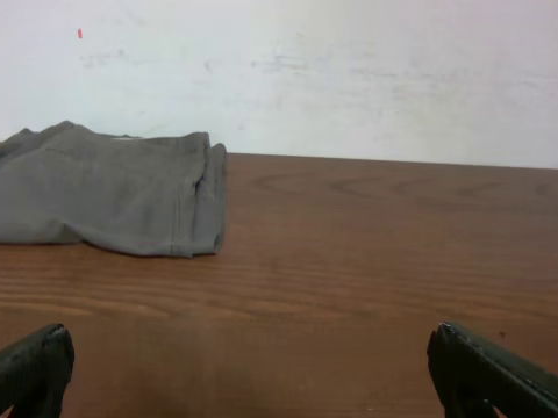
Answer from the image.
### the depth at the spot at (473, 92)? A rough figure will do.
598 mm.

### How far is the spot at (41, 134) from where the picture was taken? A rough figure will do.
513 mm.

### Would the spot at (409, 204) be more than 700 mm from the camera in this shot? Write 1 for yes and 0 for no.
0

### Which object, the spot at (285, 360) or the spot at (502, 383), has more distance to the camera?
The spot at (285, 360).

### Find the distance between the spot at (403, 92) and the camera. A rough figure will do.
584 mm.

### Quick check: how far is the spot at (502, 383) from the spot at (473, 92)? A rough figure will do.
622 mm.

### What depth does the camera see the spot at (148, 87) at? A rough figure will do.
536 mm.

